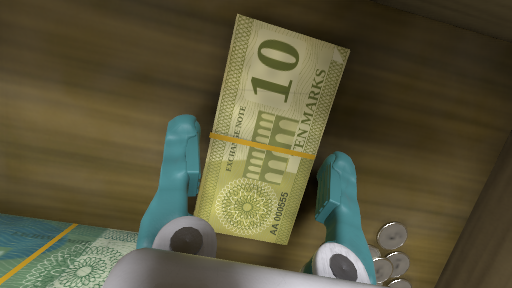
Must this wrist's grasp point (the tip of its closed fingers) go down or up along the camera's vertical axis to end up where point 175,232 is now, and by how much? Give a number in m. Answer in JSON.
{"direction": "down", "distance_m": 0.024}

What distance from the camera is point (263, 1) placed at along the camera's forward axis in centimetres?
11.5

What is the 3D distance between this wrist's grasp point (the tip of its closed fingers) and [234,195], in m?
0.034

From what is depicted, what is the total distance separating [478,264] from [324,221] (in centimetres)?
14.6

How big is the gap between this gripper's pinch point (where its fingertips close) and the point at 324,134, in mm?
44

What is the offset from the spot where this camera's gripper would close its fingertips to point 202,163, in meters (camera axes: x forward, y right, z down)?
(0.011, -0.039, 0.010)

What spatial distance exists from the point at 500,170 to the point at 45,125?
301mm

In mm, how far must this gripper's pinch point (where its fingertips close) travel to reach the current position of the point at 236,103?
30

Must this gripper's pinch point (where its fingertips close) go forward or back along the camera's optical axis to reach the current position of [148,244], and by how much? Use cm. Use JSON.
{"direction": "back", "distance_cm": 6.3}

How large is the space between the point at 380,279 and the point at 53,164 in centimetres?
24.4

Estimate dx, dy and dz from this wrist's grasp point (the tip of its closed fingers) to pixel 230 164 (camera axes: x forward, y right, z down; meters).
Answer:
(-0.002, -0.019, 0.010)

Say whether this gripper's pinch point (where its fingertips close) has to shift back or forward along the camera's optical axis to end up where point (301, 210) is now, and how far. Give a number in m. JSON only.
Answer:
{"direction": "forward", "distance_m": 0.024}

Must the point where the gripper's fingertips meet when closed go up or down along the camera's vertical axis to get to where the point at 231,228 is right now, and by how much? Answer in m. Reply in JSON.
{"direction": "down", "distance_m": 0.051}

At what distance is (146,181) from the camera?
13.5 centimetres

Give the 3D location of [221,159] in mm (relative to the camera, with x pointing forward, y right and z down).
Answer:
(120, -20, 9)

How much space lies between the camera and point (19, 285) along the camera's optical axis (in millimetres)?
95

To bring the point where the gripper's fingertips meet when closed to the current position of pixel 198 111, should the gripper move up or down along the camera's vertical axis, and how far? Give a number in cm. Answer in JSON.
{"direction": "up", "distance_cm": 2.2}

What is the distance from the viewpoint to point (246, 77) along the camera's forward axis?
0.111 meters

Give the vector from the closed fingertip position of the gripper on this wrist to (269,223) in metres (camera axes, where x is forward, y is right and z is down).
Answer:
(0.009, 0.005, 0.048)

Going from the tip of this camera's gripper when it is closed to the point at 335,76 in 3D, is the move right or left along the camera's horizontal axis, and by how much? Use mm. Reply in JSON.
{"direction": "right", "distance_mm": 40}
